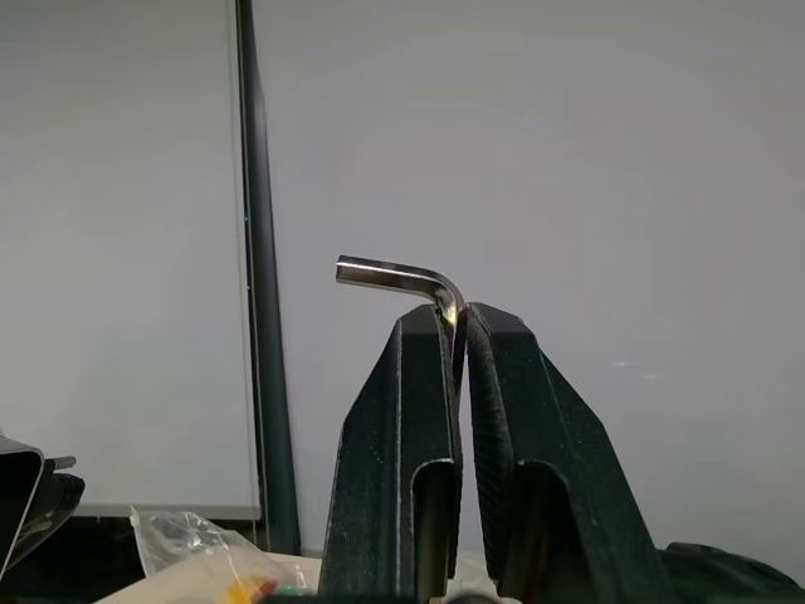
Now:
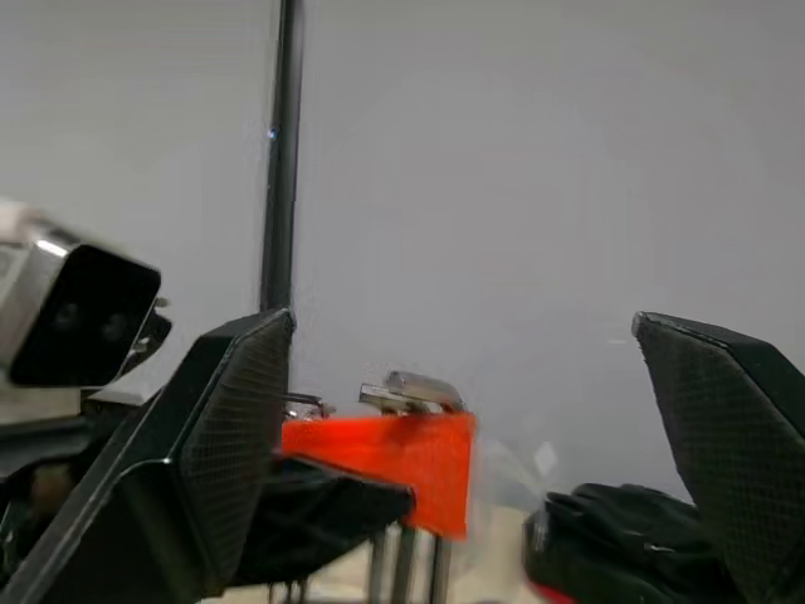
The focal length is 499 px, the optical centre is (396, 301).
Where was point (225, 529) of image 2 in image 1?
on the gripper
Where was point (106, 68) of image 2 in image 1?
[89, 180]
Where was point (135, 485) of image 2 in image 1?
on the gripper
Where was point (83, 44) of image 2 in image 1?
[65, 161]
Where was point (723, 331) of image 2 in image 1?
on the gripper
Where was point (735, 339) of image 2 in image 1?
on the gripper
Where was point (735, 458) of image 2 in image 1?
on the gripper
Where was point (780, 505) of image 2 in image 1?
on the gripper
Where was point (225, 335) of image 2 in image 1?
on the gripper
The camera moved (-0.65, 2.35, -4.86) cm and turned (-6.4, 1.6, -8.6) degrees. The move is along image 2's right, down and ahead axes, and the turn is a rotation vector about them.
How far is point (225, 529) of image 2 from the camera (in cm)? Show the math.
Same point in image 1: it moves with the camera, so can't triangulate
Estimated depth ~ 6.9 cm
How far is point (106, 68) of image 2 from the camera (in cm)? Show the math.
Same point in image 1: (89, 180)
Lens distortion: small
Corrected for the turn = (89, 180) rotated by (6.4, -1.6, 8.6) degrees = (84, 67)
Parallax in x = 84 - 106 = -22 px
Pixels from centre = 84 - 396 = -312 px
Depth = (focal length * move right - pixels from centre * move ahead) / parallax = (499 * (-0.65) - (-312) * (-4.86)) / (-22) = (-324.35 - 1516.32) / (-22) = -1840.67 / (-22) = 83.7 cm
